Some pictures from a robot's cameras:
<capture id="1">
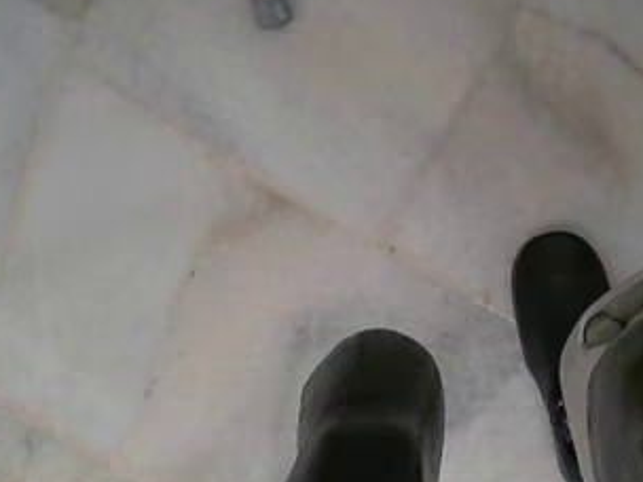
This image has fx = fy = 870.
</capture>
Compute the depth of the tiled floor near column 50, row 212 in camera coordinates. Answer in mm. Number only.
651
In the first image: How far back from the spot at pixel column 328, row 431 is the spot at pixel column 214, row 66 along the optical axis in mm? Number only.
548
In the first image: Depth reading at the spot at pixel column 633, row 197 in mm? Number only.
567
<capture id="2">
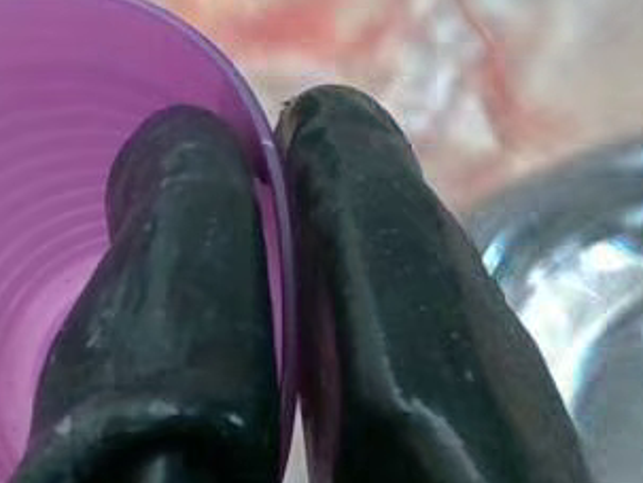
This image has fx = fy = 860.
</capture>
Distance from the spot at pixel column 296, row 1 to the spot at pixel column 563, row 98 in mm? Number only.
146
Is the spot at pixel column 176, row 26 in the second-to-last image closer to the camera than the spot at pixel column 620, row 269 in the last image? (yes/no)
no
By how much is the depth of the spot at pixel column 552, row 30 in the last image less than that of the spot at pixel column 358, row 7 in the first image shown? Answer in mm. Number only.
243
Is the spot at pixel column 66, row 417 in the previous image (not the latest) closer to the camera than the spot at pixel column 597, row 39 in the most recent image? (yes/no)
no
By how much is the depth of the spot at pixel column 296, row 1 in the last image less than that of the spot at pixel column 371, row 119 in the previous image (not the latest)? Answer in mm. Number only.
194
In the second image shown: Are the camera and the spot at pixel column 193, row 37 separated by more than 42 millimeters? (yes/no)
yes
